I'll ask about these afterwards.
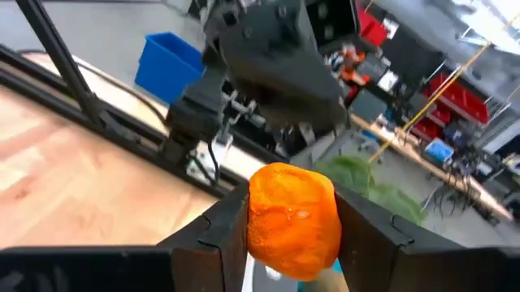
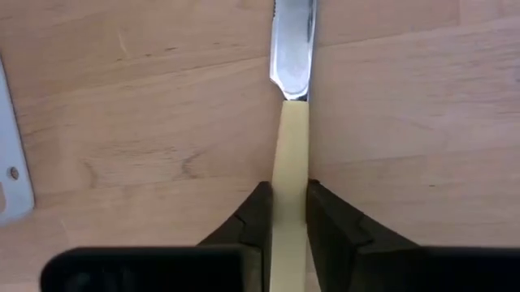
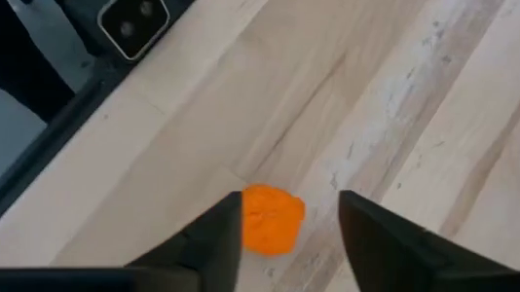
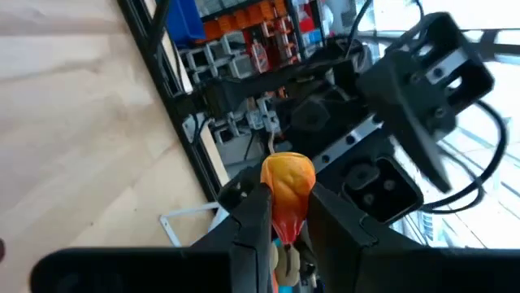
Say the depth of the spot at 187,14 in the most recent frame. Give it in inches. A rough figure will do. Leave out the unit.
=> 87
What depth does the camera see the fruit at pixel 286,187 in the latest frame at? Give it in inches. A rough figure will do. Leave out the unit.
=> 4
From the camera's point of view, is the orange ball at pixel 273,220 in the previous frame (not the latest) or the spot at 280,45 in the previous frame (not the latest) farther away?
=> spot at 280,45 in the previous frame (not the latest)
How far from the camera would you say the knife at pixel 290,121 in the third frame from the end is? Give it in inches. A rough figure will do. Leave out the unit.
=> 4
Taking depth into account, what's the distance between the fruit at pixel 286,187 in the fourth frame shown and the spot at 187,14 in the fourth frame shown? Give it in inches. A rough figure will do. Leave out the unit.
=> 97
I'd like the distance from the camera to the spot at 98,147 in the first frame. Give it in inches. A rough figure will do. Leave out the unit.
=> 17
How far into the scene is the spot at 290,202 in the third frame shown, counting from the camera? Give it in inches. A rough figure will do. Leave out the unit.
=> 7
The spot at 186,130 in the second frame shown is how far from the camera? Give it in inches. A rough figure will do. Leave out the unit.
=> 4
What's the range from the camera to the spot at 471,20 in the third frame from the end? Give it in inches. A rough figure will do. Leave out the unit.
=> 3
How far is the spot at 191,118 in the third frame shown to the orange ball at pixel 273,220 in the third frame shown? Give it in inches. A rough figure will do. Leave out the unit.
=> 4
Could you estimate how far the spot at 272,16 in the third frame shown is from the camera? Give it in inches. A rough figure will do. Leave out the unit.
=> 9
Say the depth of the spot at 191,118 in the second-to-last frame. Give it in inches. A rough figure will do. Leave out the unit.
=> 8
